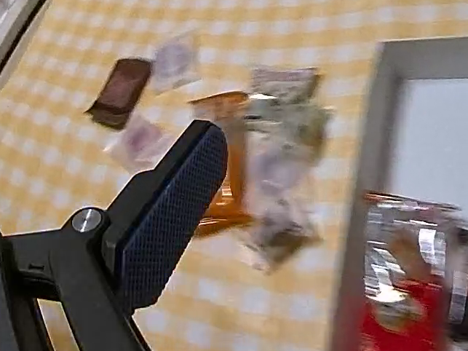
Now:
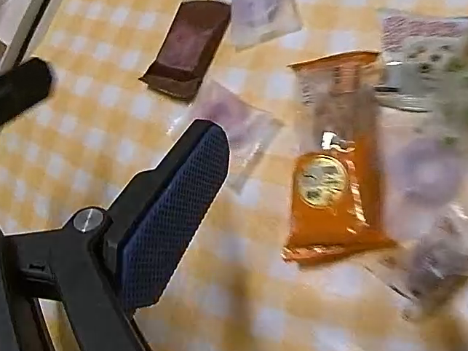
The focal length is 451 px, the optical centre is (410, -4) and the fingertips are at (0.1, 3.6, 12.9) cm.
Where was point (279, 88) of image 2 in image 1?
[183, 118]
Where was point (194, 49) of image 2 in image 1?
[125, 91]
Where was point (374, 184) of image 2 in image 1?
[240, 179]
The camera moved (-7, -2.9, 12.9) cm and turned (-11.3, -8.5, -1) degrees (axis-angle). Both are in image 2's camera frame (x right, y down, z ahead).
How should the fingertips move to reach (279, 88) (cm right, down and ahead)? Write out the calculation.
Match in image 1: (183, 118)
Lens distortion: too large to triangulate
Depth by eye ~ 30.3 cm
Right of the camera ~ -9.2 cm
Down from the camera ~ 6.5 cm
Offset = (right, down, depth) - fingertips = (-9.2, 6.5, 30.3) - (0.1, 3.6, 12.9) = (-9.3, 2.9, 17.4) cm
Is that point where the fingertips would close? no
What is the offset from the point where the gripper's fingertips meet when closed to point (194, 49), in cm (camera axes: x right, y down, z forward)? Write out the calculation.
Match in image 1: (125, 91)
Lens distortion: too large to triangulate
Depth by eye ~ 32.8 cm
Right of the camera ~ -17.2 cm
Down from the camera ~ 4.3 cm
Offset = (right, down, depth) - fingertips = (-17.2, 4.3, 32.8) - (0.1, 3.6, 12.9) = (-17.3, 0.7, 19.9) cm
Is that point where the fingertips would close? no
